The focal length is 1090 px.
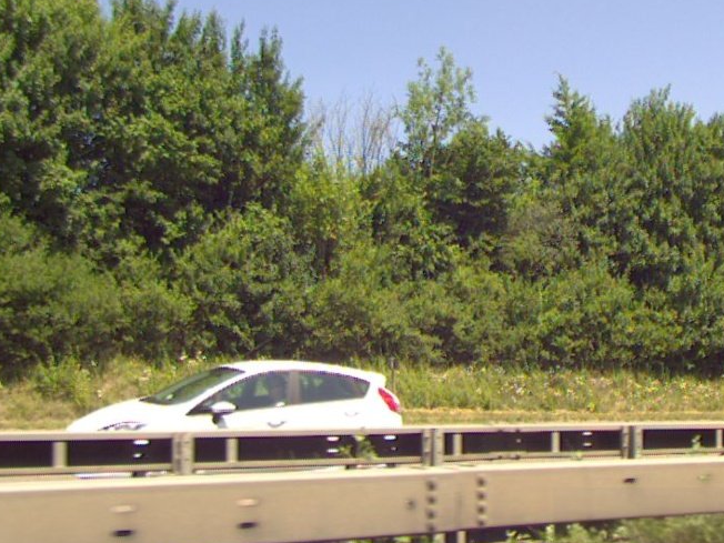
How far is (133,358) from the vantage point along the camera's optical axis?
26.9 metres

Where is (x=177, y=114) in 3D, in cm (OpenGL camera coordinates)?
(-484, 391, -2938)

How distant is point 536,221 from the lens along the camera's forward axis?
114ft

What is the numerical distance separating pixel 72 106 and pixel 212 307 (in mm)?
5727

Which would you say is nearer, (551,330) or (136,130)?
(136,130)

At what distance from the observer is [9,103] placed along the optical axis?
86.7ft

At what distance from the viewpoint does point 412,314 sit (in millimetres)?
30745

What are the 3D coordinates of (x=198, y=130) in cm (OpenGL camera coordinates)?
(-425, 350, -2905)

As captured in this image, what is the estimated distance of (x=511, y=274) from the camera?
33.0m

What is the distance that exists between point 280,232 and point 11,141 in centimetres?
686

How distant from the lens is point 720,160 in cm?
3669

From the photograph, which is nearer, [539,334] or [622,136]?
[539,334]

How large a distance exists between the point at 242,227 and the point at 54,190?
4.59m

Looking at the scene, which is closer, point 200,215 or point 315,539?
point 315,539

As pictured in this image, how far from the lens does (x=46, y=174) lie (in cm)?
2653

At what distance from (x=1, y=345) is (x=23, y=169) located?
417 cm

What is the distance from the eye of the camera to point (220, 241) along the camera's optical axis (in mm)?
28054

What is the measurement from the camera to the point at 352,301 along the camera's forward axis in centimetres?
2900

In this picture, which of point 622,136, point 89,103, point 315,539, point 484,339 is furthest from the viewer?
point 622,136

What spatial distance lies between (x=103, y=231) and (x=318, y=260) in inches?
225

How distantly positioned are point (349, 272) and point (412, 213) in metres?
3.61

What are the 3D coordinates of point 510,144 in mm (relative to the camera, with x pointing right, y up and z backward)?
(4660, 3789, -34451)

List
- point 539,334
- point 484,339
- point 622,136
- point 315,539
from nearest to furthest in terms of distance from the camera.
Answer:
1. point 315,539
2. point 484,339
3. point 539,334
4. point 622,136
